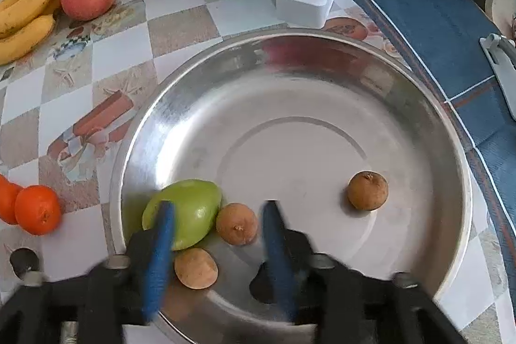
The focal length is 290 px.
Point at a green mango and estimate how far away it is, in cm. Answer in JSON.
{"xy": [189, 215], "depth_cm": 15.7}
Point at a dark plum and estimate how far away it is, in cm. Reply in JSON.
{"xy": [262, 283], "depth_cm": 14.5}
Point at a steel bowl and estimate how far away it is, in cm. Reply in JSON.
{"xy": [439, 117], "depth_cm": 15.0}
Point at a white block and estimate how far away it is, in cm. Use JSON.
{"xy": [304, 7], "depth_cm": 23.1}
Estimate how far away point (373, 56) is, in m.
0.18
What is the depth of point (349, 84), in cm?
20.1
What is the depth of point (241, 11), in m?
0.27
